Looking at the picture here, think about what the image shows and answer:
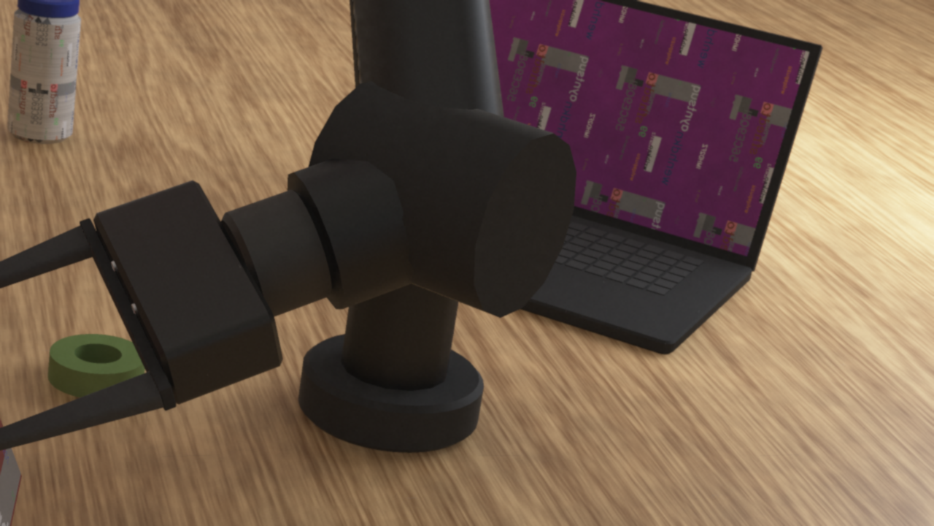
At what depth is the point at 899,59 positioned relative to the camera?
2.60 meters

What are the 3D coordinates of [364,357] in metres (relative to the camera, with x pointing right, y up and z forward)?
(-0.069, -0.063, 1.175)

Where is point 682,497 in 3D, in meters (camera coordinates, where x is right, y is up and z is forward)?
(0.144, -0.156, 1.170)

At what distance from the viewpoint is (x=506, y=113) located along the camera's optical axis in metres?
1.68

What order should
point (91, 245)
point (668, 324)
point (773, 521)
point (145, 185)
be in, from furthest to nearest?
point (145, 185), point (668, 324), point (773, 521), point (91, 245)

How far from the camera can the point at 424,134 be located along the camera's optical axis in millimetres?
862

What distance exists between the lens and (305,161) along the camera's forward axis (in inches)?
67.69

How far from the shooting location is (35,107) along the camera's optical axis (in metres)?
1.63

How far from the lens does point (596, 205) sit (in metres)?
1.64

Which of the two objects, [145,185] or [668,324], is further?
[145,185]

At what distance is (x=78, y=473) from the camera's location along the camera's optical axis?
1.08 meters

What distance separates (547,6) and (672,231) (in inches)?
9.84

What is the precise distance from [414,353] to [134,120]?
690mm

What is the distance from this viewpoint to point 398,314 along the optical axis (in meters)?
1.16

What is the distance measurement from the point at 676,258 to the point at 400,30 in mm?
717

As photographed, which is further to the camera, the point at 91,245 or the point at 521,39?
the point at 521,39

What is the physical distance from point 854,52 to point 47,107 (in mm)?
1369
